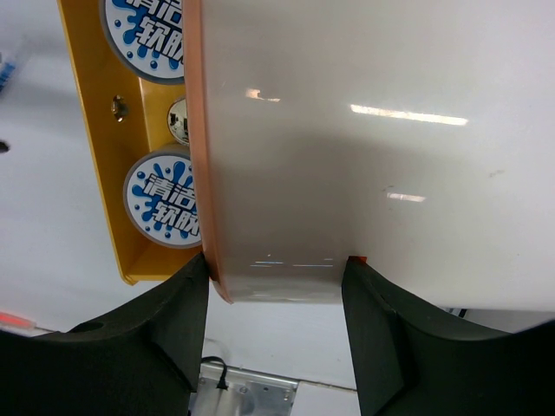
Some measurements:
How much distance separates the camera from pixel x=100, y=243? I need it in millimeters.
416 mm.
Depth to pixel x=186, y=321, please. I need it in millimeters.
103 mm.
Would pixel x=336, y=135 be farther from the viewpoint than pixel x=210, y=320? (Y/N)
N.
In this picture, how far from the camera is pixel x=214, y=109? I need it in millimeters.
104 mm.
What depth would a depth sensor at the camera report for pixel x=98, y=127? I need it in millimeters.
197 mm.
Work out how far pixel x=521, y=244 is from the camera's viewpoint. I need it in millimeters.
127 mm.
